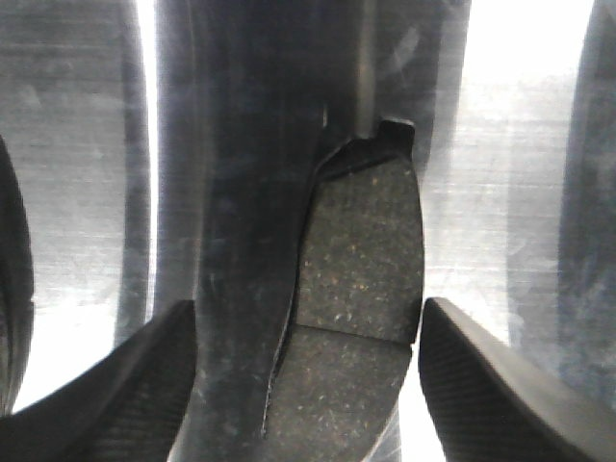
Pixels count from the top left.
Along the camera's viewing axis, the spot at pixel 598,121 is 12.5 cm out.
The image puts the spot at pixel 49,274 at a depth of 14.2 cm.
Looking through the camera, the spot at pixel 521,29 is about 12.2 cm away.
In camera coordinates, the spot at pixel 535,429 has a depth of 6.4 cm.
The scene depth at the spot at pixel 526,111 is 12.6 cm.
